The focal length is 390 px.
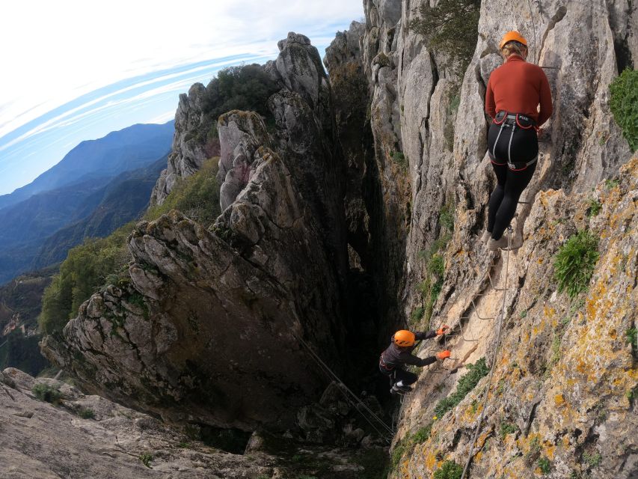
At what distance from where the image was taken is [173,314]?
18078 millimetres

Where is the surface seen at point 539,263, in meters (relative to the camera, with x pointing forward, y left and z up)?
(8.15, -4.65, -0.51)

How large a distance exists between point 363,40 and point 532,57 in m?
31.3

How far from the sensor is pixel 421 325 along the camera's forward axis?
15680mm

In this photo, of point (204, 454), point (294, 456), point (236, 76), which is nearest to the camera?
point (204, 454)

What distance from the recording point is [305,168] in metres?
30.3

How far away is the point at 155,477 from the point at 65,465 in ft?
8.35

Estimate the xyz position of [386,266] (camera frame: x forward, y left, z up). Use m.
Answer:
(26.31, -4.58, -1.86)

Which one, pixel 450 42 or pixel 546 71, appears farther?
pixel 450 42

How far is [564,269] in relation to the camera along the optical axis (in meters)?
6.90

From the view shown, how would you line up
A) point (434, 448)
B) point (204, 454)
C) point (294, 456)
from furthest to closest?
point (294, 456)
point (204, 454)
point (434, 448)

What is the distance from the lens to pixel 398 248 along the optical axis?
2330 centimetres

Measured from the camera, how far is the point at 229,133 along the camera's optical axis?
23.8m

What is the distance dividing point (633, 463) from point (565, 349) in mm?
1811

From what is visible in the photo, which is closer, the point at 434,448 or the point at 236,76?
the point at 434,448

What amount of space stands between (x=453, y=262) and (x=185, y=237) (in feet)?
36.8

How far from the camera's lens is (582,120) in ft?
27.3

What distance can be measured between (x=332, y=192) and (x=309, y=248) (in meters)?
10.2

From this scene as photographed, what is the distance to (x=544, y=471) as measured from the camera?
5660 millimetres

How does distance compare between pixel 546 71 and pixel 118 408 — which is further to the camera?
pixel 118 408

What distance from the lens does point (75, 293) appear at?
23344mm

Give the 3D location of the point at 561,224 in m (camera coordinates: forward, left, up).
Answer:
(7.69, -4.82, 0.29)

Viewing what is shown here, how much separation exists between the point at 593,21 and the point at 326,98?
29080 mm
